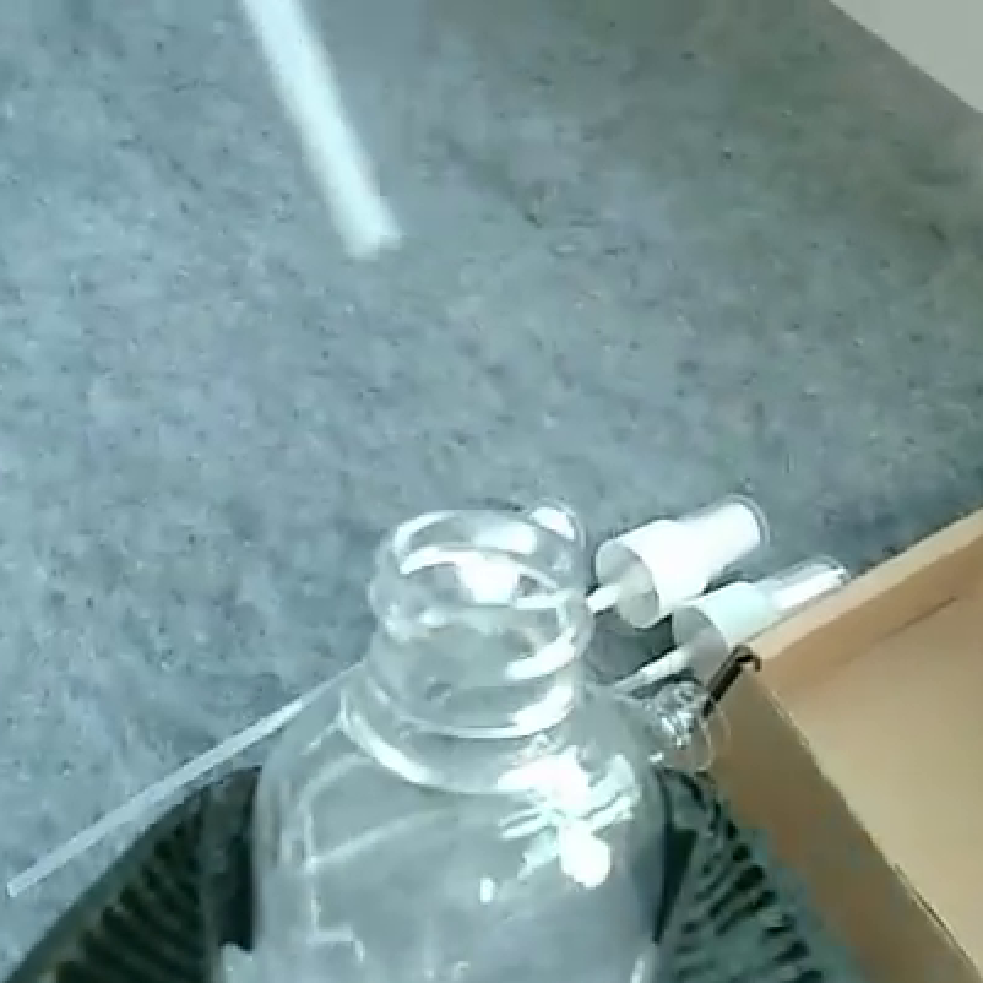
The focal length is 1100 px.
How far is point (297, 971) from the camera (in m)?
0.116
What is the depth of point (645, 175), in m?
0.367
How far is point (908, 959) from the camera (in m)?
0.212
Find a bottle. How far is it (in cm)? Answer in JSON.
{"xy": [462, 819], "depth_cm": 11.3}
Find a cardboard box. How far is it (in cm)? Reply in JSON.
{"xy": [979, 807], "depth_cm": 25.9}
